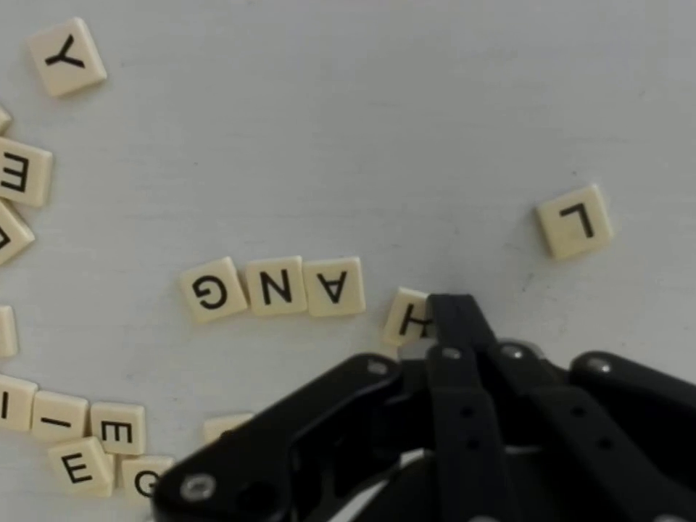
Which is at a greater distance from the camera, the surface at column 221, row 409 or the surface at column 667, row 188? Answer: The surface at column 221, row 409
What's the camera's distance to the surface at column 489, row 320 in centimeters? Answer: Approximately 18 cm
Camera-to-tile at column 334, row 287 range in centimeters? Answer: Approximately 18 cm
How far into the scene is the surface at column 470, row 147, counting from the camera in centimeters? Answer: Approximately 16 cm
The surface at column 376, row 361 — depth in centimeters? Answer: Approximately 12 cm
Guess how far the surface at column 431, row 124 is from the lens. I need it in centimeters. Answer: Approximately 16 cm
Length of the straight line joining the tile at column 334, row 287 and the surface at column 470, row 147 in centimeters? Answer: Approximately 6 cm
